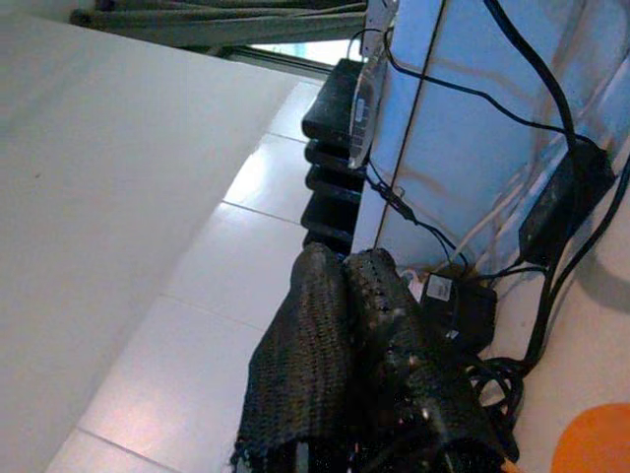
1. Tell me the distance from the viewpoint to pixel (607, 40).
0.334 meters.
2. Distance between pixel (323, 217) and pixel (475, 228) please
0.288 meters.
3. Compute the depth of pixel (323, 217) in camera coordinates.
0.736 meters.
4. For the log: distance between pixel (587, 219) and pixel (579, 20)?
0.185 meters.
5. farther from camera: pixel (622, 427) or pixel (587, 219)?
Pixel (587, 219).
6. How much deeper does pixel (475, 228) sit in the image than pixel (337, 269)?
0.455 meters.
7. What depth does the camera see pixel (579, 20) at?
0.328 meters.
